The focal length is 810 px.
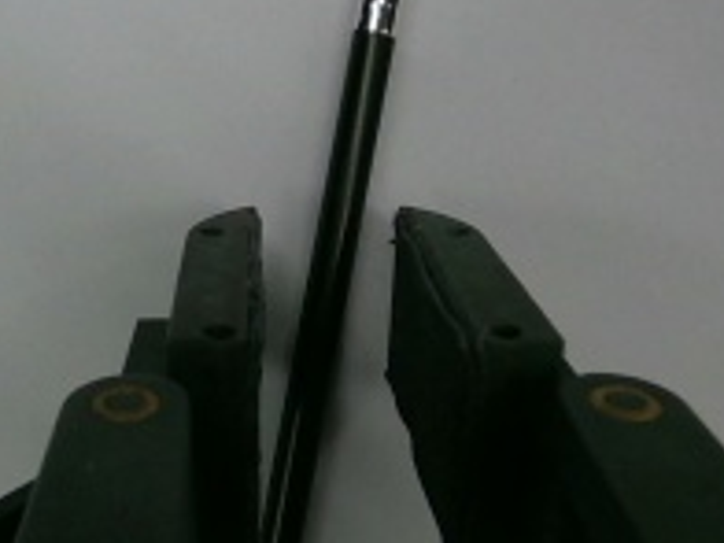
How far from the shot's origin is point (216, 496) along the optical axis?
0.231 feet

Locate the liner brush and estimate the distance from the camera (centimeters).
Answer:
[349,186], 11.4 centimeters

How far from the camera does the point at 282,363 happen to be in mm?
116

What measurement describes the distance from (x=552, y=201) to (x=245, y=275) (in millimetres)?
56

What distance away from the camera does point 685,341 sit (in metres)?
0.12

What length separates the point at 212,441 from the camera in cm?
7.1

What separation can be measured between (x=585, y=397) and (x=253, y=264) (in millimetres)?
36

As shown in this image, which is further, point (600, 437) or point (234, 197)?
point (234, 197)

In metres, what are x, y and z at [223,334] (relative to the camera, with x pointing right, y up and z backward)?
(-0.012, -0.006, -0.071)

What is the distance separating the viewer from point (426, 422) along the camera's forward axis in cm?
8.1

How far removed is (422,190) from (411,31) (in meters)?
0.02

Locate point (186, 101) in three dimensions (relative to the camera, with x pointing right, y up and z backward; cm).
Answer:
(-2.5, 2.4, -11.2)

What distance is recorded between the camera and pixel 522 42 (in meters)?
0.12

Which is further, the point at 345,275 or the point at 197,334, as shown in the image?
the point at 345,275

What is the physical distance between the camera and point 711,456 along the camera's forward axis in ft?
0.21

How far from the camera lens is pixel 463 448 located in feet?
0.24
